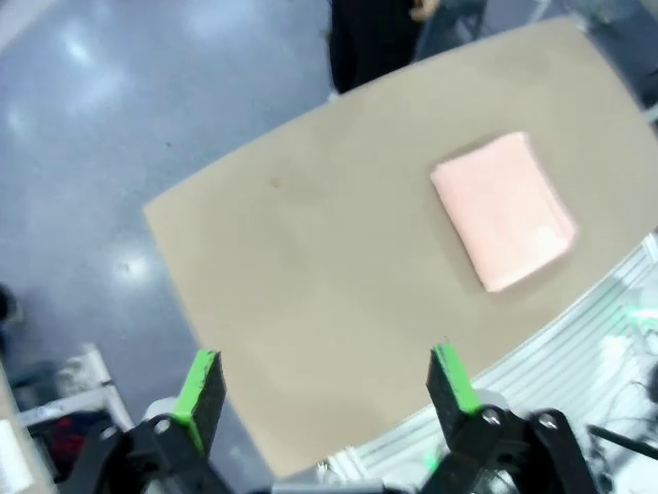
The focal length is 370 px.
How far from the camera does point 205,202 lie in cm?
68.9

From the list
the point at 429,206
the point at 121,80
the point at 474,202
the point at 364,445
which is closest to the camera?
the point at 474,202

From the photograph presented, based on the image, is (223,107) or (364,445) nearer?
(364,445)

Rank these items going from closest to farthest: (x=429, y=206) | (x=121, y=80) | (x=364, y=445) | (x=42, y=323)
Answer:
(x=429, y=206) → (x=364, y=445) → (x=42, y=323) → (x=121, y=80)

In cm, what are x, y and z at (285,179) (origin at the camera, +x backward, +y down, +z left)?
(-68.9, -13.9, 8.1)

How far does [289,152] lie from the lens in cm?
69.7

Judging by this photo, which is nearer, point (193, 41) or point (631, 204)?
point (631, 204)

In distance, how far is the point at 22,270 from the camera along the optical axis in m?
1.607

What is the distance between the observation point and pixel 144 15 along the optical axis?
1.814 metres

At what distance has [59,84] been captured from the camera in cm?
178.0

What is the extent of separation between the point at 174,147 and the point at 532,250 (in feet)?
5.291

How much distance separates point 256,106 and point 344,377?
1.430m

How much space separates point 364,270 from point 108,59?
7.101 ft

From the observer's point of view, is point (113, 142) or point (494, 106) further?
point (113, 142)

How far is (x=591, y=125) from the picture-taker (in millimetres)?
687

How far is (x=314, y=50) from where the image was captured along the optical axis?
5.586 ft

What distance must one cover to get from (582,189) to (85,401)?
183.0 cm

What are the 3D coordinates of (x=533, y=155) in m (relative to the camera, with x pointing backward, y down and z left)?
(-0.626, -0.187, -0.394)

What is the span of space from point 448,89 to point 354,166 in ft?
0.904

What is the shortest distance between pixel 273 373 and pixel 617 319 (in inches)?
34.08

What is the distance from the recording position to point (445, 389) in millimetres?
132

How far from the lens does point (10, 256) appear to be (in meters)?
1.621

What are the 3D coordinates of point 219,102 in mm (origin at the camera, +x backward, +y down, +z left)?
(-1677, -740, 533)
